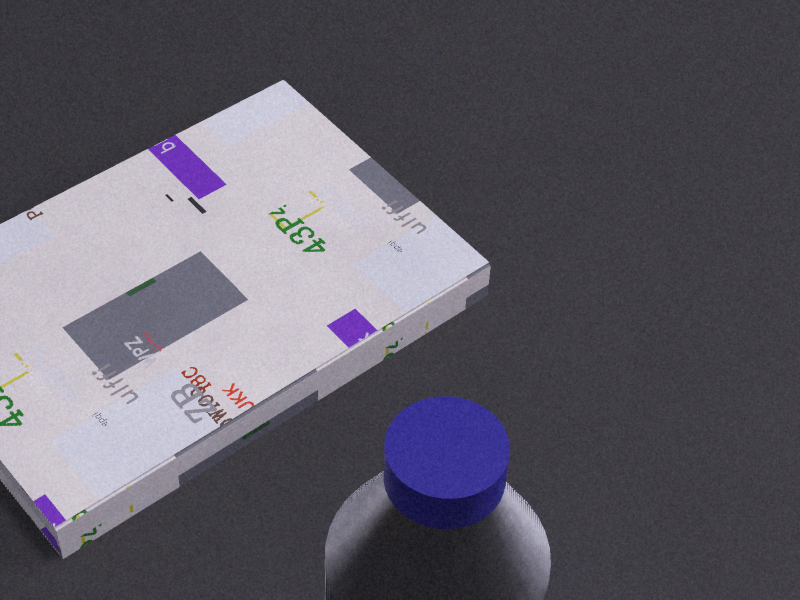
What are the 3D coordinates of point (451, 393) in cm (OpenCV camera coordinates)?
(1.9, 3.4, 60.5)

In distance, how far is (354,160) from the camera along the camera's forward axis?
657 millimetres

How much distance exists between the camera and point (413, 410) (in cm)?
40.1

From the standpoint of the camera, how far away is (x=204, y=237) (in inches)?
24.70

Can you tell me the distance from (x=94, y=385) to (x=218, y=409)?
1.78 inches

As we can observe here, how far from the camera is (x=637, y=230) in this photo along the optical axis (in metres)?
0.661

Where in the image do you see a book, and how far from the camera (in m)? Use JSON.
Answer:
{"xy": [204, 306], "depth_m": 0.605}

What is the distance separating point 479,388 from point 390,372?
0.033 meters

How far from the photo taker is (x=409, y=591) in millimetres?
406

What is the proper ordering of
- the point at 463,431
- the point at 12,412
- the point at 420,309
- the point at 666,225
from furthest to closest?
the point at 666,225
the point at 420,309
the point at 12,412
the point at 463,431

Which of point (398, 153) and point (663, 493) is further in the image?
point (398, 153)

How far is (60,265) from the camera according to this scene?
24.25 inches

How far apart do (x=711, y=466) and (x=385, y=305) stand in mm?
131

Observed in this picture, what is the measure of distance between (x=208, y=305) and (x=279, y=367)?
0.039 meters

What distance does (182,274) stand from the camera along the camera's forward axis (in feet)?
2.017

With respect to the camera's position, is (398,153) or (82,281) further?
(398,153)

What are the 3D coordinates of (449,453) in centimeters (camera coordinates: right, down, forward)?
(1.2, 3.6, 39.3)

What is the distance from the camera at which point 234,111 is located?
673 millimetres
